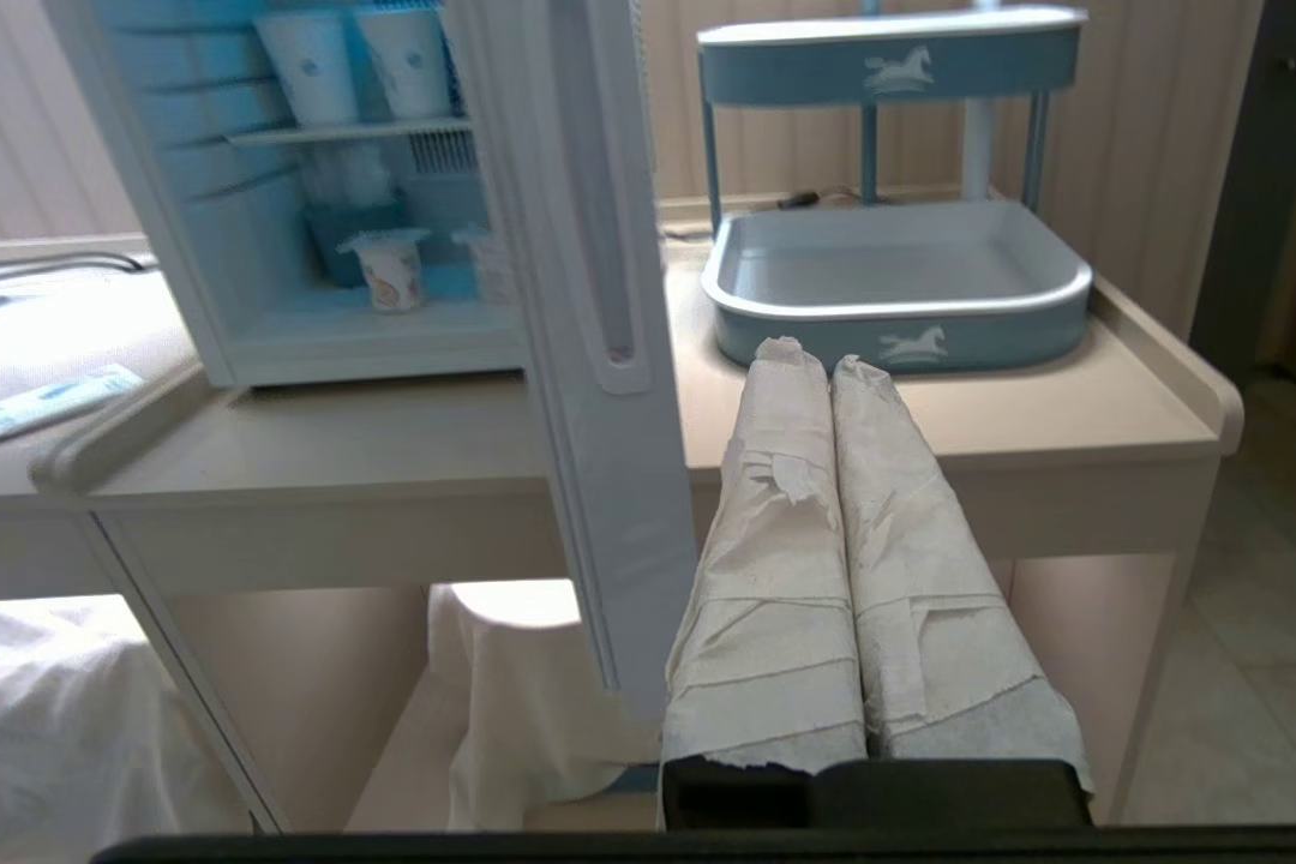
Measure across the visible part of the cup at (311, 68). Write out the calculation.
Real size ≈ 5.8 cm
Endpoints: (278, 74), (348, 63)
Apparent size = √((348 − 278)² + (74 − 63)²) = 71 px
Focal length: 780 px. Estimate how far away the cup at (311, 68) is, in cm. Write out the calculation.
Distance = focal length × real size ÷ apparent size = 780 × 5.8 ÷ 71 = 63.7 cm
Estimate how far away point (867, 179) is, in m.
0.925
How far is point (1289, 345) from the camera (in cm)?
244.3
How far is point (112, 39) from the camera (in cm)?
54.8
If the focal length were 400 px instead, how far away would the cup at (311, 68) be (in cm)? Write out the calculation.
Distance = focal length × real size ÷ apparent size = 400 × 5.8 ÷ 71 = 32.7 cm
